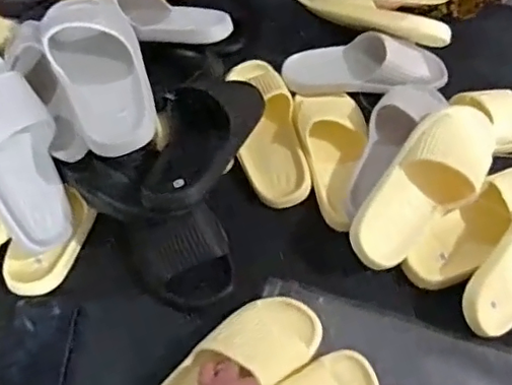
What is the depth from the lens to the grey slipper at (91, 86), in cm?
72.9
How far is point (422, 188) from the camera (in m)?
0.736
